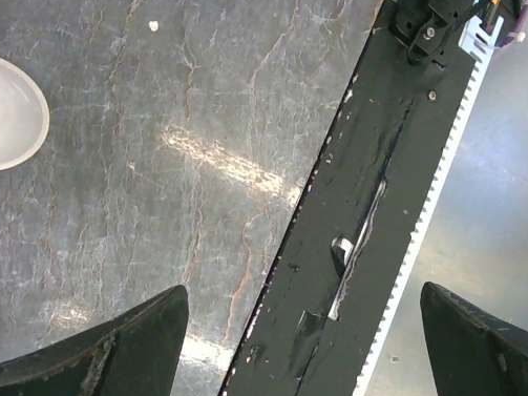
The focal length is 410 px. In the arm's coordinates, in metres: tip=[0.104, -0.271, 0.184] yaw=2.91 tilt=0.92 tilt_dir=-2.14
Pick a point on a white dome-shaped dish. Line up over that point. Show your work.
White dome-shaped dish: pixel (6, 107)
Going straight down, the gripper lands at: (213, 258)
Offset right in the image: about -0.123 m
Offset up in the image: about 0.093 m
Image right, in the arm's axes = (cos(yaw), sin(yaw)) = (cos(2.91), sin(2.91)) = (-0.973, 0.230)
Image up, in the arm's axes = (-sin(yaw), cos(yaw)) = (-0.230, -0.973)
Move = offset right * image right + offset up * image up = -0.123 * (-0.973, 0.230) + 0.093 * (-0.230, -0.973) = (0.098, -0.119) m
New position = tip + move = (0.104, -0.271) + (0.098, -0.119) = (0.202, -0.390) m
Distance to move = sqrt(0.098^2 + (-0.119)^2) = 0.154 m
Lined up already (within 0.02 m)? 0.154 >= 0.02, so no
